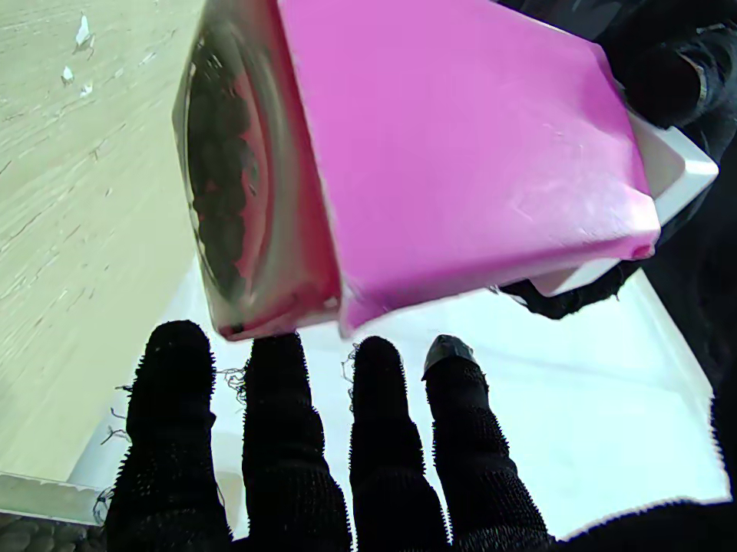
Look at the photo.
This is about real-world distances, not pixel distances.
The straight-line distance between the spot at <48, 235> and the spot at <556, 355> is 32.0 in.
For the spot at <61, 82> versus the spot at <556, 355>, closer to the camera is the spot at <61, 82>.
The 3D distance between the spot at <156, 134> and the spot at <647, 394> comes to 37.6 in.
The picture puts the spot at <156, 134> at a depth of 15.4 in.
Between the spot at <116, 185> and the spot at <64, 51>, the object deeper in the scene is the spot at <116, 185>.
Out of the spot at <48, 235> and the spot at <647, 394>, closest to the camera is the spot at <48, 235>.
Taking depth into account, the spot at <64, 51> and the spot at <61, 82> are 0.6 in apart.
